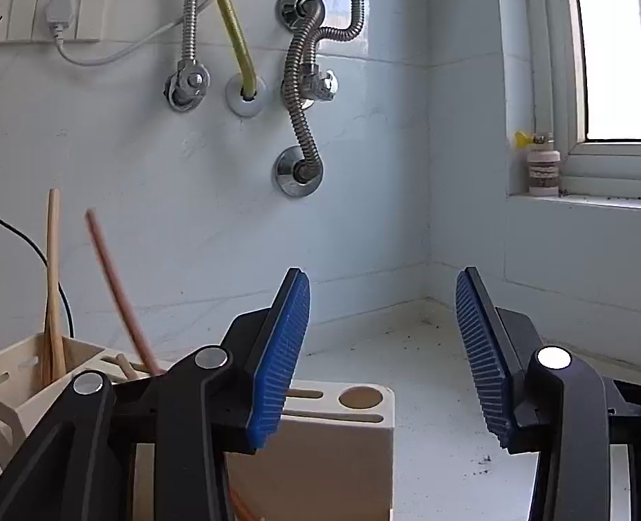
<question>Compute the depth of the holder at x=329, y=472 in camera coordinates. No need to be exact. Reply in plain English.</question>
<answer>The estimated depth of the holder at x=329, y=472 from the camera is 17 cm.</answer>
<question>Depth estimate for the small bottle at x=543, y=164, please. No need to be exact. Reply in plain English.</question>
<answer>From the viewpoint of this photo, the small bottle at x=543, y=164 is 47 cm away.</answer>
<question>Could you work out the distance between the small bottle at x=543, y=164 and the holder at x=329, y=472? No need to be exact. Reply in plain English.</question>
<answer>The 3D distance between the small bottle at x=543, y=164 and the holder at x=329, y=472 comes to 46 cm.</answer>
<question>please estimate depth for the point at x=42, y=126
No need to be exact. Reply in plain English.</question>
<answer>Measured from the camera, the point at x=42, y=126 is 38 cm away.</answer>
